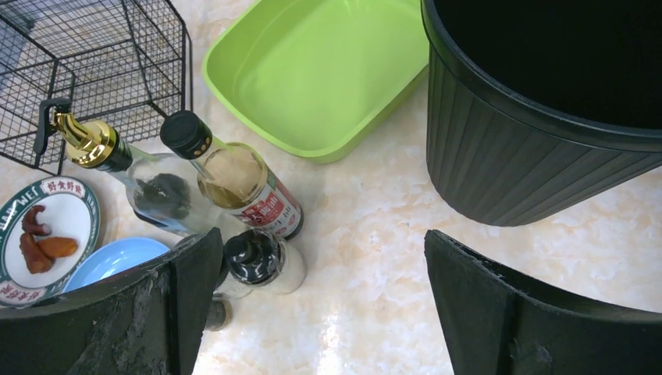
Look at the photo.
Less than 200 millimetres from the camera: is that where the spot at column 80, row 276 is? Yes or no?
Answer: No.
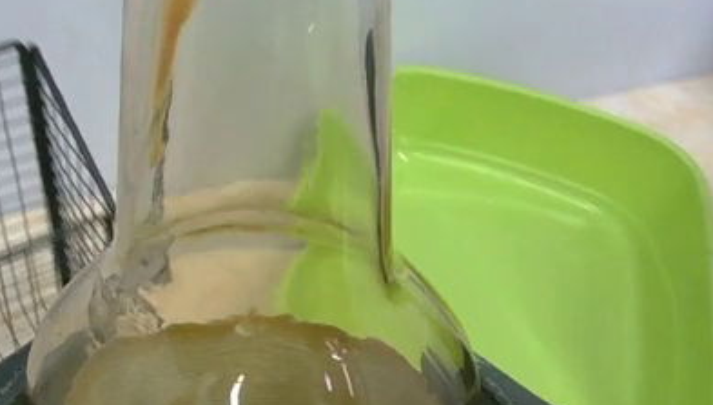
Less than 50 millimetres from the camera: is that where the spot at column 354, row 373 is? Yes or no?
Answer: No.
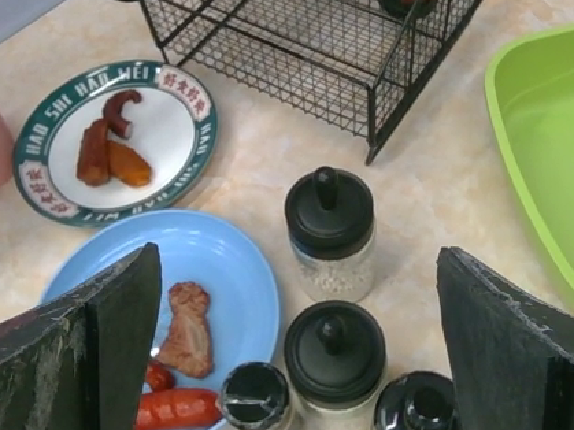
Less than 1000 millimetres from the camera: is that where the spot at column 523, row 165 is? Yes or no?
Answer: Yes.
